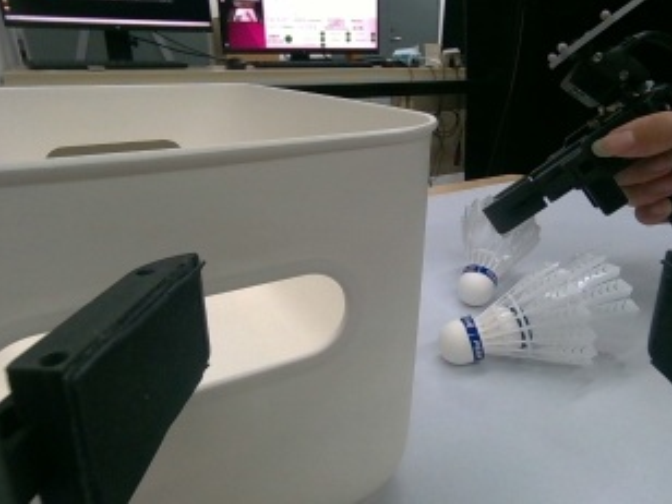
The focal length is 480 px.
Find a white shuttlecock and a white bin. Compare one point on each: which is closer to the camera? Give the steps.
White shuttlecock: pixel (533, 324), depth ≈ 26.4 cm
White bin: pixel (286, 190), depth ≈ 12.1 cm
Depths: 12.1 < 26.4
Answer: white bin
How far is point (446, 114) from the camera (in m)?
1.820
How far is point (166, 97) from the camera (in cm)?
32.4
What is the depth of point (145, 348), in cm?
6.9
